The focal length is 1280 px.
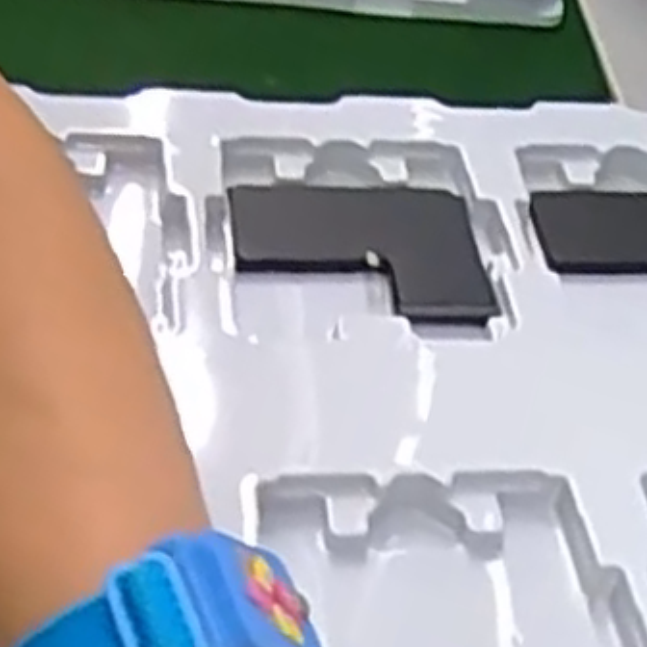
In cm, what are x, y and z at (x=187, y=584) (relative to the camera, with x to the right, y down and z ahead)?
(-2.4, 4.6, 22.6)

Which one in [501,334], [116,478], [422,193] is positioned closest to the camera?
[116,478]

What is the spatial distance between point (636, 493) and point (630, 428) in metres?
0.021

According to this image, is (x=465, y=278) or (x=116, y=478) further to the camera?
(x=465, y=278)

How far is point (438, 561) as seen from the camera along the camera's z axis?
1.071 ft

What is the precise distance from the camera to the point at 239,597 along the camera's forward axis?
0.227 metres

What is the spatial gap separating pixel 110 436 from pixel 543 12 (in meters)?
0.334

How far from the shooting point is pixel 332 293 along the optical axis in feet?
1.276

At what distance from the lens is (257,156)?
0.420m

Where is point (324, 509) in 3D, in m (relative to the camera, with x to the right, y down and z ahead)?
(0.000, 0.047, 0.326)

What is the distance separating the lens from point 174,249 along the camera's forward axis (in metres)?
0.393

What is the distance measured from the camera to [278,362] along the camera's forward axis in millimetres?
385

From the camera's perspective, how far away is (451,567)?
32.6 centimetres

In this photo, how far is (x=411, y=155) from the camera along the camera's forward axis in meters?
0.432

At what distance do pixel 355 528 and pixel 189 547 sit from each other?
10.1 cm

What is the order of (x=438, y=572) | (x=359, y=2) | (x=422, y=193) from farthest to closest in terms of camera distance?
(x=359, y=2)
(x=422, y=193)
(x=438, y=572)

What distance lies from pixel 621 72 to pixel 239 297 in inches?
9.35

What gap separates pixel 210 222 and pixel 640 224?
14.6 cm

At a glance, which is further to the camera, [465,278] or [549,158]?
[549,158]

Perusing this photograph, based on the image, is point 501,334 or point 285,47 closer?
point 501,334

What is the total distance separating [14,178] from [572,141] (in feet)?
0.721

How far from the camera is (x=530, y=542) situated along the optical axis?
33.3 cm

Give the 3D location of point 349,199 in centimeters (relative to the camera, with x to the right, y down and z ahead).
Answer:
(0.9, -4.1, 41.9)
